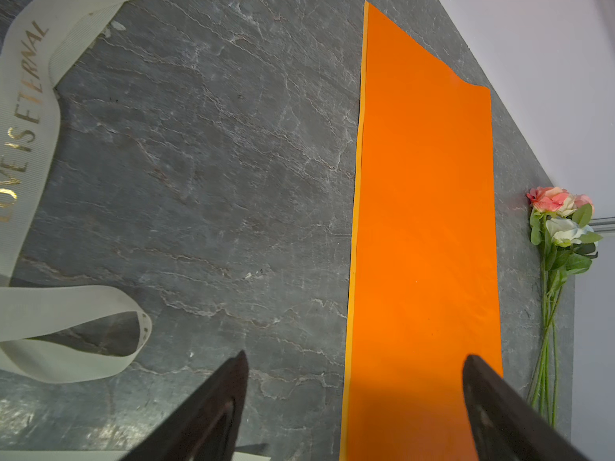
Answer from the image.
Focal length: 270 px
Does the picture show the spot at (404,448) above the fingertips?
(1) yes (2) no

(2)

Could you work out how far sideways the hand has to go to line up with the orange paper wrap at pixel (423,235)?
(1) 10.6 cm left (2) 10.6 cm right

(2)

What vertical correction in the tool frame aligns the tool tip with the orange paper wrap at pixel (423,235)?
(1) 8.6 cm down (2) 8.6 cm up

(1)

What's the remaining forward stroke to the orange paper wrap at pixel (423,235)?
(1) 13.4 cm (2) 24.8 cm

(2)

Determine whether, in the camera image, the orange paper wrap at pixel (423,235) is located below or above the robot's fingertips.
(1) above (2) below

(1)

